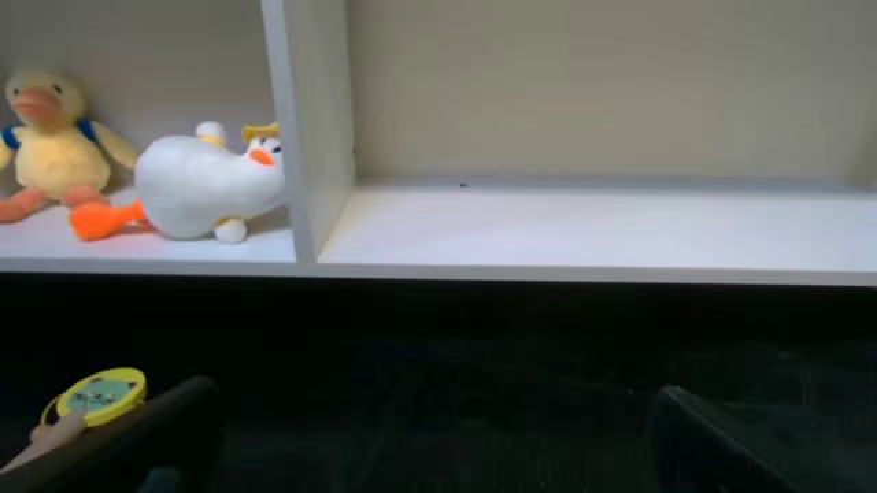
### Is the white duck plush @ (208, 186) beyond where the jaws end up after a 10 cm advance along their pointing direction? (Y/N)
Y.

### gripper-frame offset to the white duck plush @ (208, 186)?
Left: 15.6 cm, then down: 3.1 cm, then forward: 20.8 cm.

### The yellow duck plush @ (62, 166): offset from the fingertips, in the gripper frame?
Left: 30.7 cm, then down: 3.6 cm, then forward: 27.0 cm.

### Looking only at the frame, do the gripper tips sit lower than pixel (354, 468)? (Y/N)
N.

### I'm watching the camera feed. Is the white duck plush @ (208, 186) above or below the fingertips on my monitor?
Above.

